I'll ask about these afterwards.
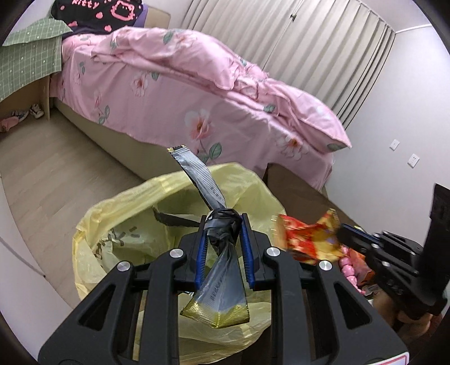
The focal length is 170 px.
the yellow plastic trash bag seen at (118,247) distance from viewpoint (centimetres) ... 16
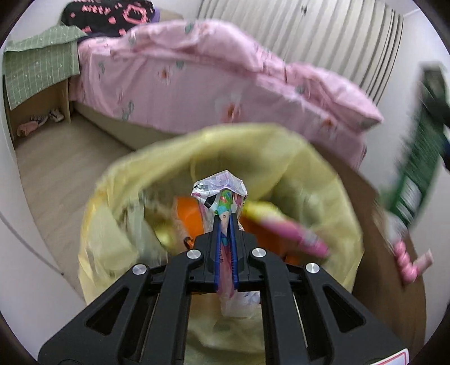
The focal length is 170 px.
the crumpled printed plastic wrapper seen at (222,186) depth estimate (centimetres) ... 13
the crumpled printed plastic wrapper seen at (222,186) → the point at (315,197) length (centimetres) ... 15
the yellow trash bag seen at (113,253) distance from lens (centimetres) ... 9
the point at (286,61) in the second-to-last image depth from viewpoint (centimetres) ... 170
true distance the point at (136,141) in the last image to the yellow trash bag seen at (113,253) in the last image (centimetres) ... 84
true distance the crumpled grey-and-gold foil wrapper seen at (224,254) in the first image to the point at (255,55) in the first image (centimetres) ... 240
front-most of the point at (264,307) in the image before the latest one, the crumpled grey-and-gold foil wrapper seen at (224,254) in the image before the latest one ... crumpled grey-and-gold foil wrapper seen at (224,254) in the image before the latest one
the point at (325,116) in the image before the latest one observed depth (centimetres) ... 44
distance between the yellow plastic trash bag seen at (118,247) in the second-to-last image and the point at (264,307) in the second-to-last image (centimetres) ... 17
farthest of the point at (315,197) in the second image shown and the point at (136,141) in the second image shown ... point at (136,141) in the second image shown
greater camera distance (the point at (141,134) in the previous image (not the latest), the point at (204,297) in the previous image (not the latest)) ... point at (141,134) in the previous image (not the latest)
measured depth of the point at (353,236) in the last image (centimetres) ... 14
